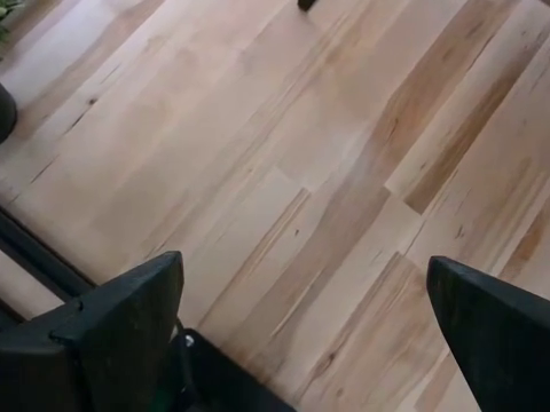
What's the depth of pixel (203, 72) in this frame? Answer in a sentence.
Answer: From the lens, pixel (203, 72) is about 34.1 cm away.
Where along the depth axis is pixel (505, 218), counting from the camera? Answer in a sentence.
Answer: From the lens, pixel (505, 218) is about 34.1 cm away.
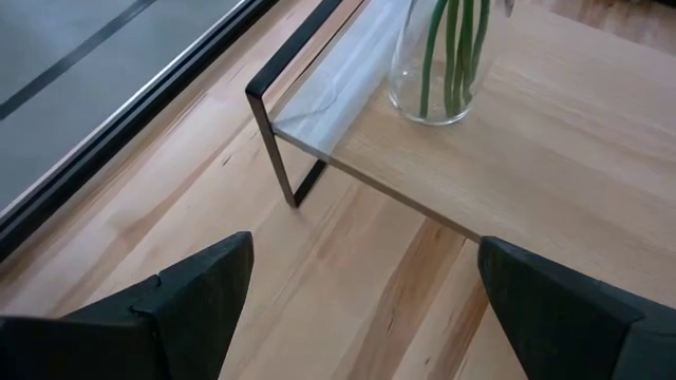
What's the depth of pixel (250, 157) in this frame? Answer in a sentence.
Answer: From the lens, pixel (250, 157) is about 37.5 cm away.
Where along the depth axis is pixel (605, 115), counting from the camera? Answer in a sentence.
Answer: From the lens, pixel (605, 115) is about 22.3 cm away.
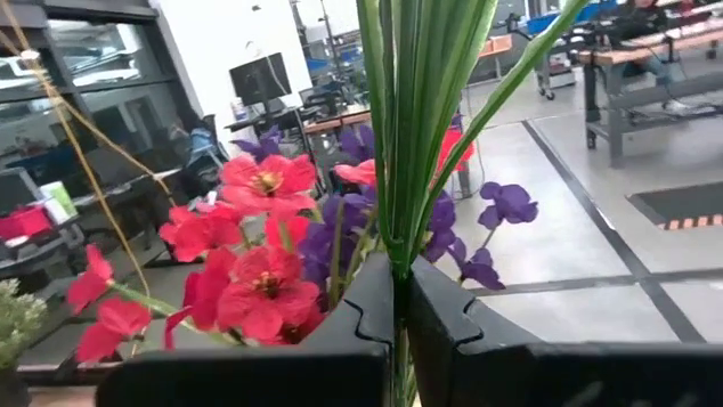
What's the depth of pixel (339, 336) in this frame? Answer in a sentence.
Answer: From the lens, pixel (339, 336) is about 6.1 cm away.
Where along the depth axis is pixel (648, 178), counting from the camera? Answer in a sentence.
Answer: From the lens, pixel (648, 178) is about 241.7 cm away.
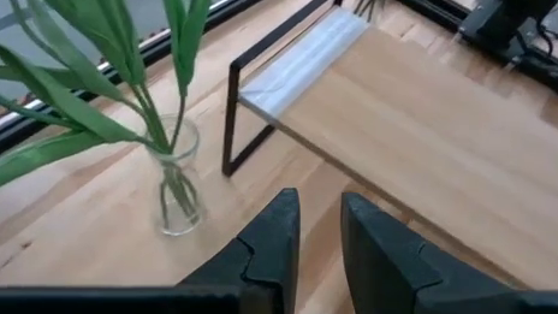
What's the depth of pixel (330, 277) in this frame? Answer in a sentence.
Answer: From the lens, pixel (330, 277) is about 42.5 cm away.
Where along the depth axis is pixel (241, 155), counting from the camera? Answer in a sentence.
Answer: From the lens, pixel (241, 155) is about 49.2 cm away.
